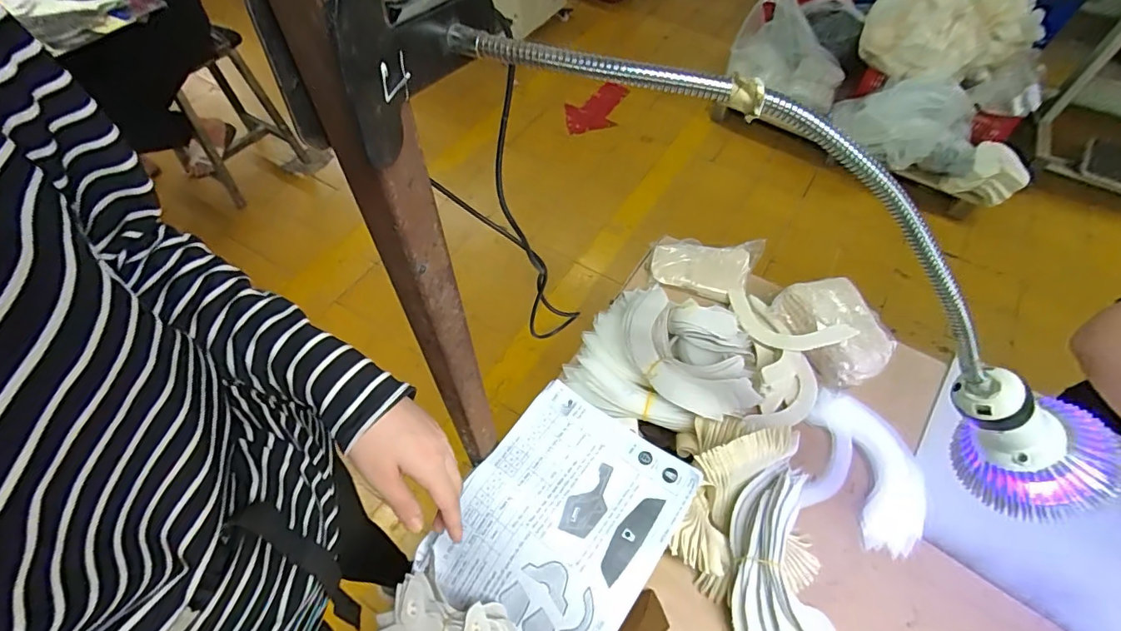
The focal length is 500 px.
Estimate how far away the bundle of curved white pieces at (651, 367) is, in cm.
64.0
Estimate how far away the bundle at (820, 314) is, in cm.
70.0
